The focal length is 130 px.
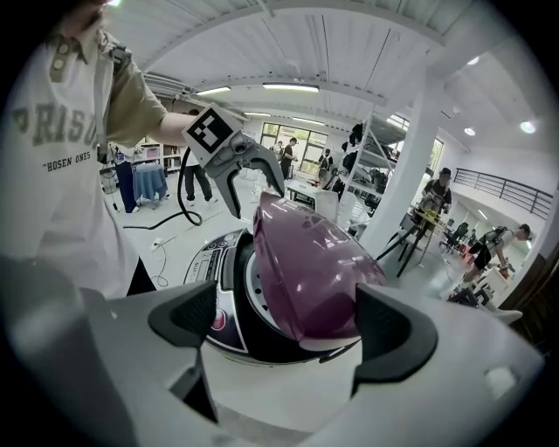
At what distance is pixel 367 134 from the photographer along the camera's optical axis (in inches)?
44.56

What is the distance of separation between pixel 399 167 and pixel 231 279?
1.66 metres

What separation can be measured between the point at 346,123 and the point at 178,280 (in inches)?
209.90

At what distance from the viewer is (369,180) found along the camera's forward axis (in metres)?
1.77

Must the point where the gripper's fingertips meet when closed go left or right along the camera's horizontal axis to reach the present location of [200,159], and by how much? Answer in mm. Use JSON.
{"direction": "left", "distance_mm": 121}

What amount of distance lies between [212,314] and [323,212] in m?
1.29

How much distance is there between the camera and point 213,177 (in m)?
0.21

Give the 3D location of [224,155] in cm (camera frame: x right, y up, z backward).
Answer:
(-9.8, 10.7, -19.5)

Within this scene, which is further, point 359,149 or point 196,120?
point 359,149

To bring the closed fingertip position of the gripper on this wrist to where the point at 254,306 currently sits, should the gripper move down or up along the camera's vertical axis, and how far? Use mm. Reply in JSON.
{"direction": "down", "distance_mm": 70}

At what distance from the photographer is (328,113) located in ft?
11.32

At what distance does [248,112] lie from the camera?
4.30 m

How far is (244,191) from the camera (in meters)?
3.29

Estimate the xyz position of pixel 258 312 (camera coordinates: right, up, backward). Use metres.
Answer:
(-0.034, -0.127, -0.158)

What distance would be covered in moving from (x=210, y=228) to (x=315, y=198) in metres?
1.55

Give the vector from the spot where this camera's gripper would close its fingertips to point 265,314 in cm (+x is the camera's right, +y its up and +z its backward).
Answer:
(-1.8, -7.9, -5.2)

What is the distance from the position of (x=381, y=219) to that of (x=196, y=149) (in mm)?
1589

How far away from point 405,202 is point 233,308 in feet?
5.35

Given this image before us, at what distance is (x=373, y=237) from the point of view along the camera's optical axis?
132.5cm

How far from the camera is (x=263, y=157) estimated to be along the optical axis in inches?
9.02

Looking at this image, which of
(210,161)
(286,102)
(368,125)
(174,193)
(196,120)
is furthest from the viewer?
(286,102)

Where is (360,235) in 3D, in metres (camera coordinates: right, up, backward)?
(1.020, -0.205, -1.602)

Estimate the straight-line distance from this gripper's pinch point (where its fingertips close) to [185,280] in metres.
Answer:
0.15

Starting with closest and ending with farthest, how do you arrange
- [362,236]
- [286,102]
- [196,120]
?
[196,120]
[362,236]
[286,102]

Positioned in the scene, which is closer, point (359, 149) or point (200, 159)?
point (200, 159)

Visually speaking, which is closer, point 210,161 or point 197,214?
point 210,161

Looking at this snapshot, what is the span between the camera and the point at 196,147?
0.528ft
